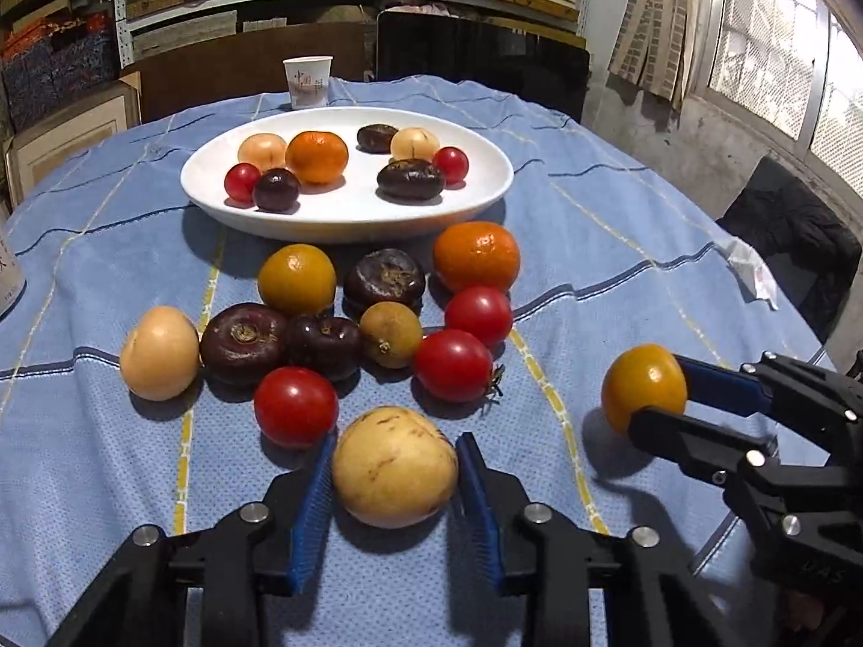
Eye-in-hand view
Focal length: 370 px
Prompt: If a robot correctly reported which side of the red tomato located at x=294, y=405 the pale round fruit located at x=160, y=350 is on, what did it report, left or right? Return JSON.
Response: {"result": "left"}

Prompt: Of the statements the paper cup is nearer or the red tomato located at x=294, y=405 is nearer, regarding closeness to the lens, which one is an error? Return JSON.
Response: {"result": "the paper cup is nearer"}

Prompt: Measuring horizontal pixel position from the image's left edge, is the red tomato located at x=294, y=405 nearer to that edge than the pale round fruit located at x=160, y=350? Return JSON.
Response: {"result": "no"}

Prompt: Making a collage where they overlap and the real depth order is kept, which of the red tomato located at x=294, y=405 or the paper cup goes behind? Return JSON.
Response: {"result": "the paper cup"}

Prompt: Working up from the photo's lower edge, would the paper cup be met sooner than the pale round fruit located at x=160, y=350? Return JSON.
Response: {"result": "no"}

